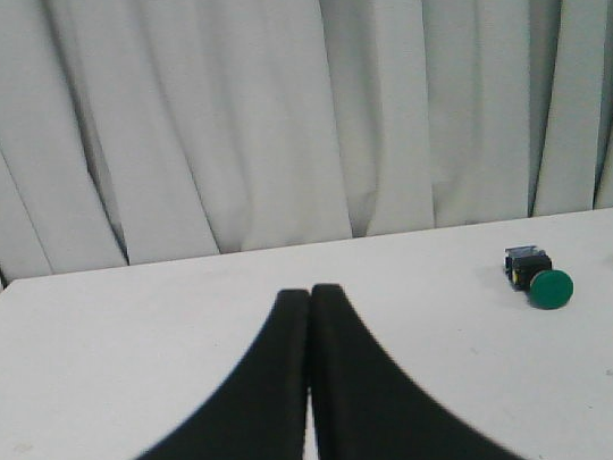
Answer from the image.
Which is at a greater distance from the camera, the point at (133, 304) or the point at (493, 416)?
The point at (133, 304).
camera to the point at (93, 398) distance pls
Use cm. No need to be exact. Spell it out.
Fifty-one centimetres.
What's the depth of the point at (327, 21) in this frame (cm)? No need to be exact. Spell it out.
Fifty-nine centimetres.
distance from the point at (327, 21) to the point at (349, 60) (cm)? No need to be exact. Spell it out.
Five centimetres.
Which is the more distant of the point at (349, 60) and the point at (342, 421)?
The point at (349, 60).
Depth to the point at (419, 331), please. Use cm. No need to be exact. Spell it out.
Fifty-four centimetres.
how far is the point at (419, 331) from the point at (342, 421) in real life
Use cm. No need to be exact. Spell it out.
Forty-eight centimetres.
